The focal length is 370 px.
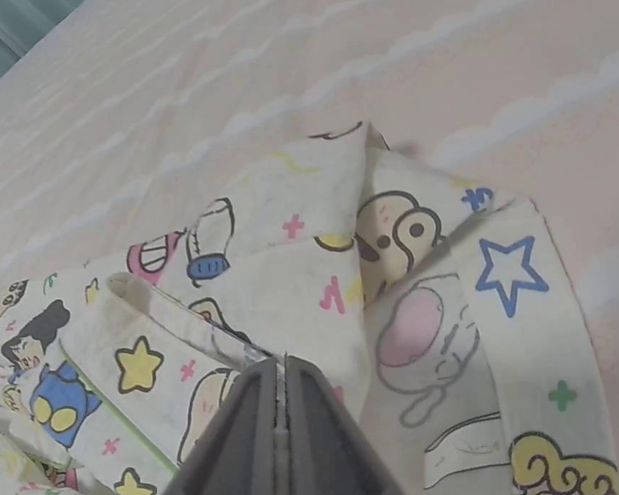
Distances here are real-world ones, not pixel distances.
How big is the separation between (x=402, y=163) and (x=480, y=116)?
0.05m

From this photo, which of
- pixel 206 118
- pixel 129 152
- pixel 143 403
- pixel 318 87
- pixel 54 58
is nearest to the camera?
pixel 143 403

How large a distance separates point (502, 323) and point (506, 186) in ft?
0.18

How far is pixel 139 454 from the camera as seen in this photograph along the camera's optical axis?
0.12 metres

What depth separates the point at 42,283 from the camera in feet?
0.78

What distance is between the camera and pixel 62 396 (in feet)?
0.45

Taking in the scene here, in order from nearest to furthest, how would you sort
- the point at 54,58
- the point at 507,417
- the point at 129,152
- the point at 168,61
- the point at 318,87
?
the point at 507,417 → the point at 318,87 → the point at 129,152 → the point at 168,61 → the point at 54,58

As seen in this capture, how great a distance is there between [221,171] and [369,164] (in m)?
0.10

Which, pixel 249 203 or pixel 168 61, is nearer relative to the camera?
pixel 249 203

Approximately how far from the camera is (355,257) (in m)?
0.12

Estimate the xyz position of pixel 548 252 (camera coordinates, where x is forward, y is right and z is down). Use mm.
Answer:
(116, 81, 4)

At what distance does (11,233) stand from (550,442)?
447 mm

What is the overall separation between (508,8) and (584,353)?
17.8cm

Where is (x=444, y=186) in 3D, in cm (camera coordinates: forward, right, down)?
(12.5, 4.7, -2.0)

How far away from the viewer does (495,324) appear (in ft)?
0.39

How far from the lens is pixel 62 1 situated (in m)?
1.13

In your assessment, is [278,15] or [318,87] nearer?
[318,87]

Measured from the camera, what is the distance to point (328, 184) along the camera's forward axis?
13.1 cm

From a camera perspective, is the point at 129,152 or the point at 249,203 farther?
the point at 129,152

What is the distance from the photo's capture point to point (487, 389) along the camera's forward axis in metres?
0.11

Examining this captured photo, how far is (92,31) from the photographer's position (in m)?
0.58

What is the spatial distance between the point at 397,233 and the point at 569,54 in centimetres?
12.5

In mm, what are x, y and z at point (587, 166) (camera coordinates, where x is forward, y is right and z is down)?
(123, 108, -26)
